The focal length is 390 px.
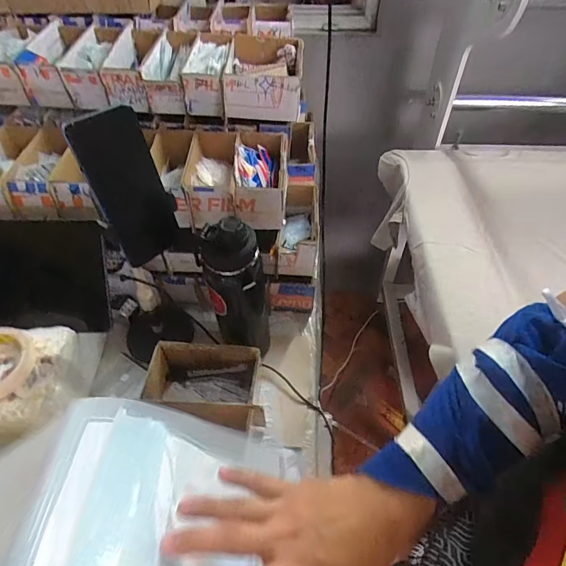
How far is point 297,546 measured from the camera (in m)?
0.287

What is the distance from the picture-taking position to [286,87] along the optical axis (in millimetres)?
641

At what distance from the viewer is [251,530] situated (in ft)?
0.976

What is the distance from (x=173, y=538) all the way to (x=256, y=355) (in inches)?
12.25

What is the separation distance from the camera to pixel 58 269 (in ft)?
1.984

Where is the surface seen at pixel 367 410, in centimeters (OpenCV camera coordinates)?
(29.8, 44.7, 136.9)

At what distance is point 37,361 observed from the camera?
1.746 ft

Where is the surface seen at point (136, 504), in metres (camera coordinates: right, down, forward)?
(-0.125, 0.192, 0.350)

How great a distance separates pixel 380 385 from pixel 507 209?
899 mm

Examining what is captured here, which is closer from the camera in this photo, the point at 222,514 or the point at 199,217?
the point at 222,514

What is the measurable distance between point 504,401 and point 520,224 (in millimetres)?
517

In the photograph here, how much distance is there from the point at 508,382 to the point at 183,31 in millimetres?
821

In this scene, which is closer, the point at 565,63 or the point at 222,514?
the point at 222,514

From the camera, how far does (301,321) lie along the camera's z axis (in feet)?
2.286

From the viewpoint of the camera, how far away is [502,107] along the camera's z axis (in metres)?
0.880

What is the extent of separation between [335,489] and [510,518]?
265mm

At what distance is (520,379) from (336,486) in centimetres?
16.5

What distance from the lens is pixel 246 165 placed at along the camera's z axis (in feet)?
2.016

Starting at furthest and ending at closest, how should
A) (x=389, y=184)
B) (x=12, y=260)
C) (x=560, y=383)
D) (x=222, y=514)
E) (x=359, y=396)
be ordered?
(x=359, y=396) > (x=389, y=184) > (x=12, y=260) > (x=222, y=514) > (x=560, y=383)

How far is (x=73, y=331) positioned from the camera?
0.573 m

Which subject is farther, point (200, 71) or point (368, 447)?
point (368, 447)

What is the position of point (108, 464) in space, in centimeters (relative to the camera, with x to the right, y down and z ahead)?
(-16.0, 16.7, 37.4)

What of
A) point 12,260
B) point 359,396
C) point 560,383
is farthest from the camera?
point 359,396
